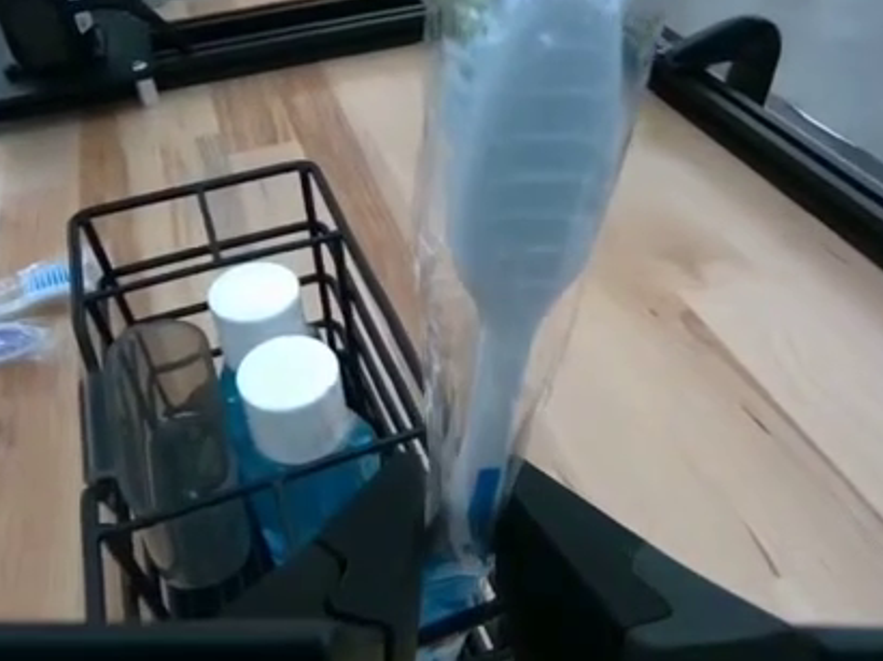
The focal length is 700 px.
The gap from the gripper tips to the wrapped toothbrush at (515, 209) is around 2.1 inches.
